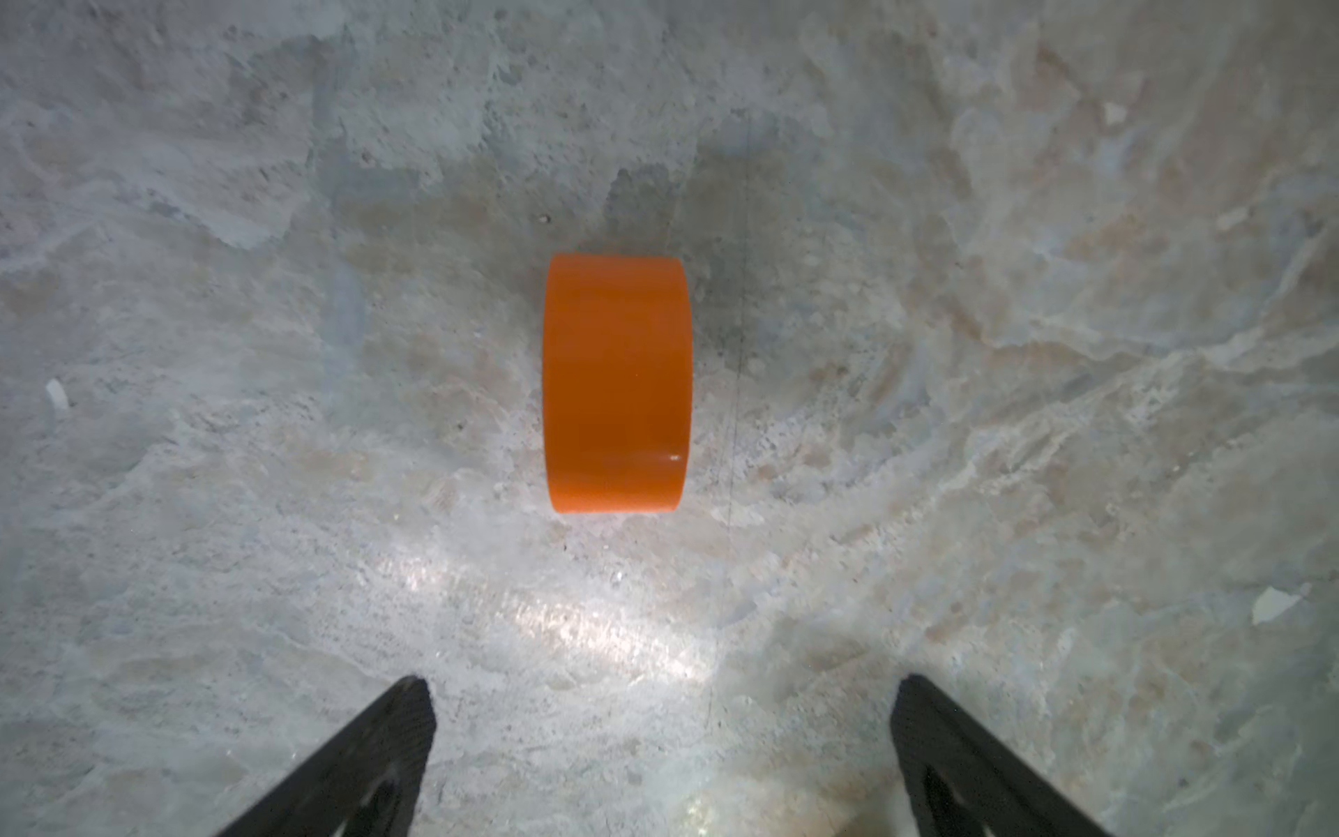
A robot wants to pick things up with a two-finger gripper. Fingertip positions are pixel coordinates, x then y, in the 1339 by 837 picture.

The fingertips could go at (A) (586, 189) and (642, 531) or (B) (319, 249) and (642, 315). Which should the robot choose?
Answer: A

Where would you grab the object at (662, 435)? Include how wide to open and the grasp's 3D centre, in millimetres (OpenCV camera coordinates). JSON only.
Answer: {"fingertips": [[515, 375], [714, 376]], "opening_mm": 54, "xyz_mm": [-12, -13, 128]}

